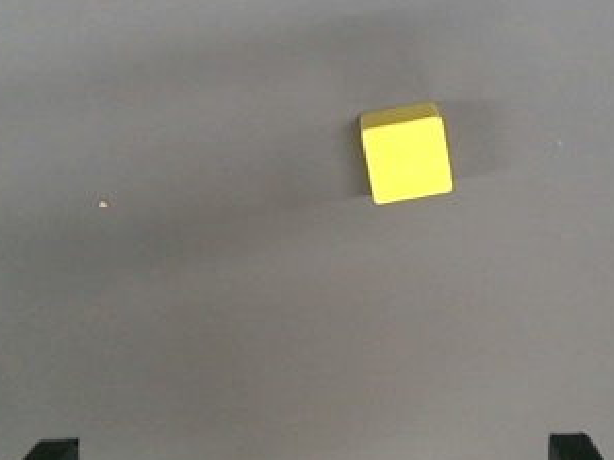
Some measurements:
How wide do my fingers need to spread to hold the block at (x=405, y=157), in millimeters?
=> 50 mm
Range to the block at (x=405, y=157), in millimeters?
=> 479 mm
